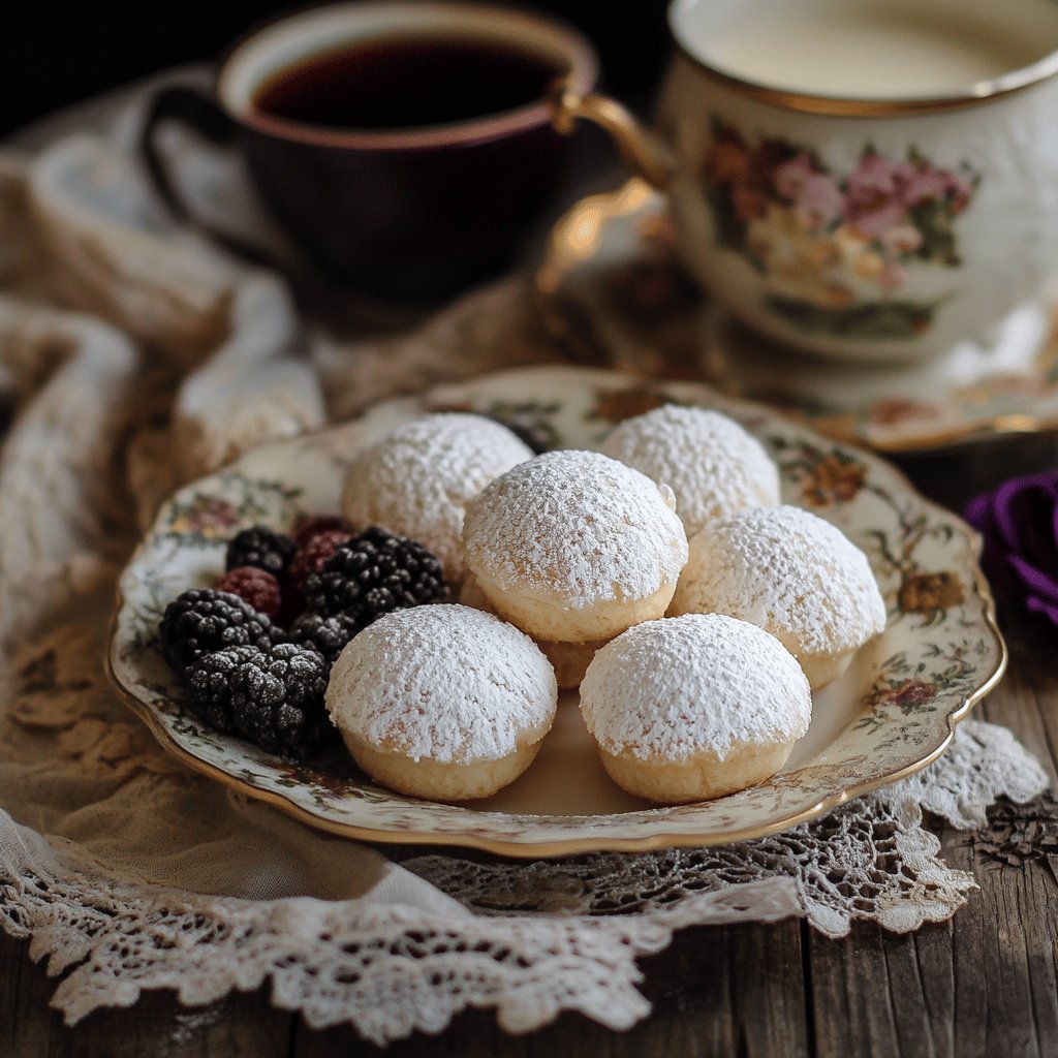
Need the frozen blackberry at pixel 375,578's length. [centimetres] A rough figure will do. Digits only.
3
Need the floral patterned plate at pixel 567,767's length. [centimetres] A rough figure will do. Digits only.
19
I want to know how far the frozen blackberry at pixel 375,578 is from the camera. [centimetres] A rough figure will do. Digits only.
41
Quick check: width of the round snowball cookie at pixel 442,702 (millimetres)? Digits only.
44
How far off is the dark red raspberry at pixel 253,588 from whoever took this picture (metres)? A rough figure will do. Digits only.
0.43
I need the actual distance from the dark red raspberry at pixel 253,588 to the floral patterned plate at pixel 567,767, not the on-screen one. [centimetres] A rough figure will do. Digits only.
8
